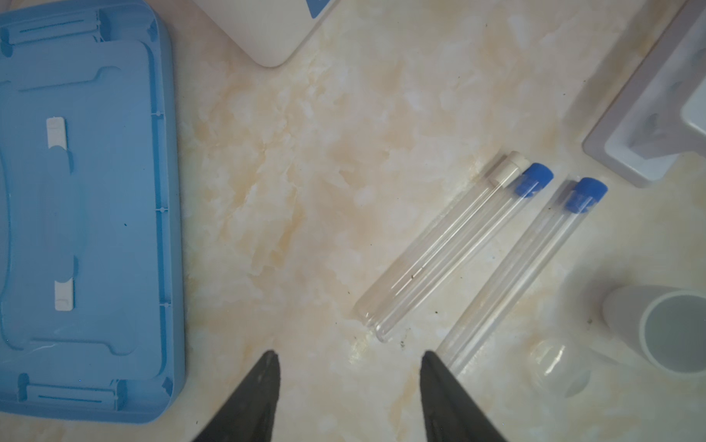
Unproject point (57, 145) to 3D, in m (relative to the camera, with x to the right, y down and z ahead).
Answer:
(-0.270, -0.065, 0.229)

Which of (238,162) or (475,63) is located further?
(238,162)

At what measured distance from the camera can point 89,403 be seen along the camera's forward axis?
0.752ft

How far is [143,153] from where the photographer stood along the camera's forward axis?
219mm

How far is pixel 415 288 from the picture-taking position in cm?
20.0

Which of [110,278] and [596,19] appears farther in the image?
[110,278]

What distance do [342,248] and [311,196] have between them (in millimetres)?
46

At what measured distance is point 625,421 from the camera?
18.4 centimetres

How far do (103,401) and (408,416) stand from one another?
0.268 m

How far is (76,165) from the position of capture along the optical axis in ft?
0.749

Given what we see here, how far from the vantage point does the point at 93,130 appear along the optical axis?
225mm

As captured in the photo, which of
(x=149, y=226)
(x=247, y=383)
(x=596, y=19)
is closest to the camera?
(x=247, y=383)

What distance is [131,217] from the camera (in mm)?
222

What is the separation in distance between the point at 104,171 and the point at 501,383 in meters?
0.365

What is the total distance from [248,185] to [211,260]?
2.71 inches

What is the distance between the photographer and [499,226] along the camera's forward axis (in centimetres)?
19.1

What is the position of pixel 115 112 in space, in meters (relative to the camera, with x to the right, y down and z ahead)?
(-0.209, -0.089, 0.221)

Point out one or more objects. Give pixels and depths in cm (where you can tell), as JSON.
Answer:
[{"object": "small clear dome", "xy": [557, 364]}, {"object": "white cup", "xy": [684, 331]}, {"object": "white-capped tube", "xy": [439, 244], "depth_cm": 19.6}, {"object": "white rack", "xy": [628, 147], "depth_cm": 16.8}]
